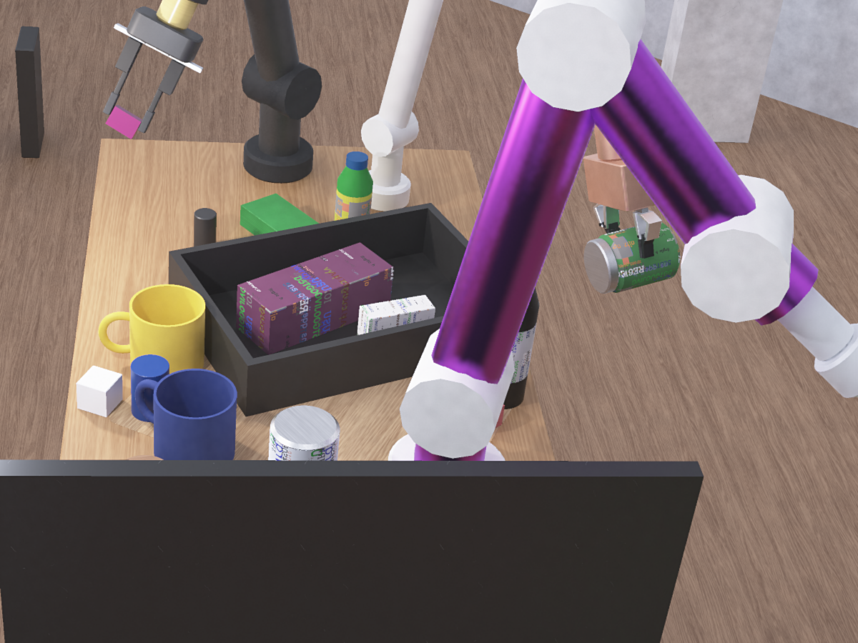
In this photo, of the point at [737, 75] and the cylinder at [204, 226], the one closer to the camera is the cylinder at [204, 226].
Straight-line distance, the cylinder at [204, 226] to the jar at [625, 262]: 0.56 m.
In camera coordinates, the jar at [625, 262] has a depth of 1.96 m.
For the mug at [163, 339] versus the bottle at [354, 188], closer to the camera is the mug.
From where the picture was taken, the point at [623, 92] is about 1.38 m away.
